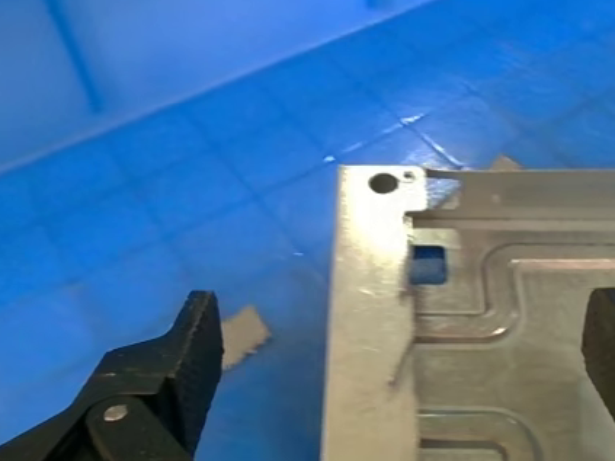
Range to the spot at (149,250)? Answer: Around 29 cm.
Give the depth of the spot at (250,63) relative to the camera. Answer: Around 38 cm.
Which of these two is further from the camera: the spot at (3,9), the spot at (297,351)? Answer: The spot at (3,9).
Between the spot at (150,258) and the spot at (480,29), which is further from where the shot was taken? Answer: The spot at (480,29).
how far apart the spot at (250,63) and the spot at (3,9) Answer: Around 13 cm.
How far is the spot at (297,351) to the spot at (480,29)? Answer: Around 26 cm.
At what distance from the camera does the spot at (7,285) appear? Answer: Around 29 cm.
If I drew a straight line from the spot at (150,258) to the spot at (7,285), how long would it be? Answer: Around 6 cm.
